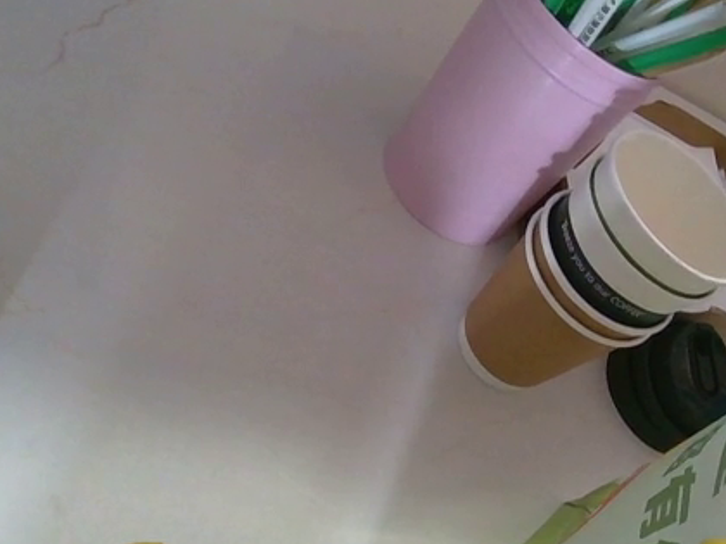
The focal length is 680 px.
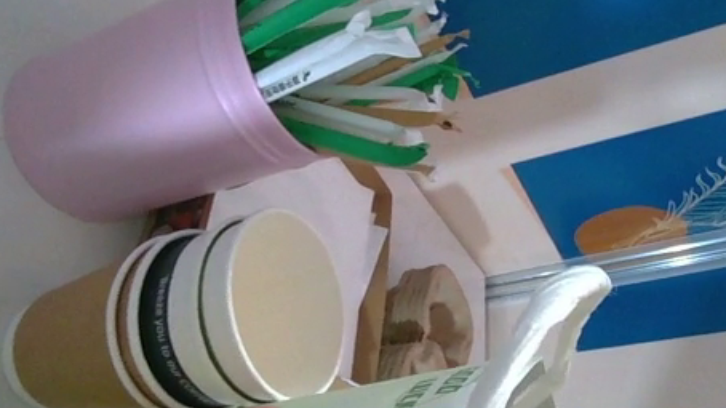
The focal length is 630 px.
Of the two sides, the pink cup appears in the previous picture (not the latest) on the right.
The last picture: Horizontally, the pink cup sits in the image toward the left.
